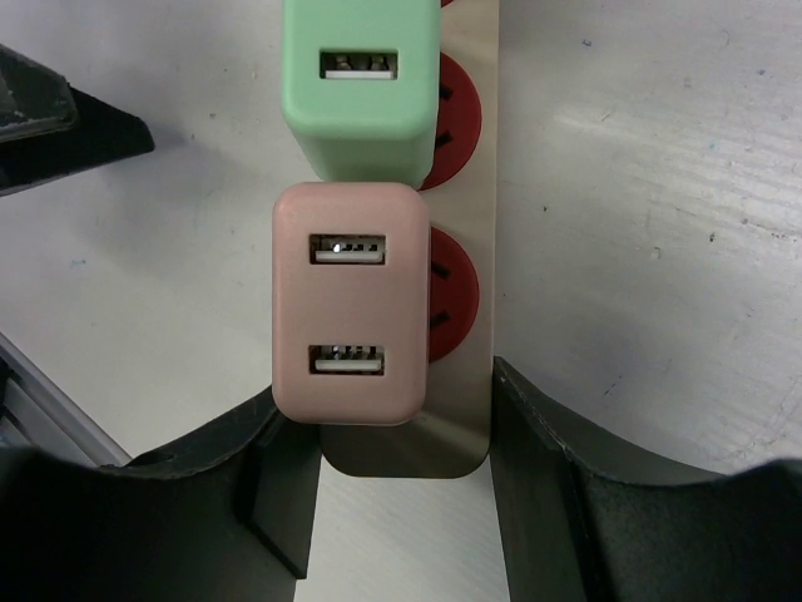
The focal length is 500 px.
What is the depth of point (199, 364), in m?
0.235
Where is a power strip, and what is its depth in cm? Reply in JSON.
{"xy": [441, 444], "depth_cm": 12.5}
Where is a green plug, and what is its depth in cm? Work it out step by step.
Pixel: (360, 65)
Opposite edges: (282, 90), (438, 93)
Apparent size = sqrt((438 - 282)**2 + (93 - 90)**2) = 156 px
Real size ~ 2.5 cm
Depth = focal length * real size / apparent size = 500 * 2.5 / 156 = 8.0 cm
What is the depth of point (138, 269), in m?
0.253
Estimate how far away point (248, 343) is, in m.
0.219
